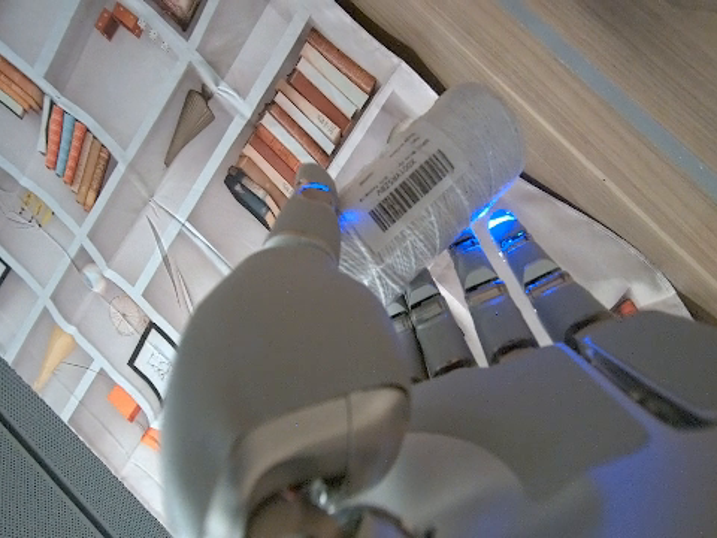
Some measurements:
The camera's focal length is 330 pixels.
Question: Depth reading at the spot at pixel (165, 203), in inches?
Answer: Around 22 in

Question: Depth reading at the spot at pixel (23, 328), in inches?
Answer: Around 26 in

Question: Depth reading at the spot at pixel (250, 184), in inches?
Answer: Around 21 in

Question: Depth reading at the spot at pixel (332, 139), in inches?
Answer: Around 19 in

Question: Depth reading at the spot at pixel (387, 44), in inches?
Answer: Around 19 in

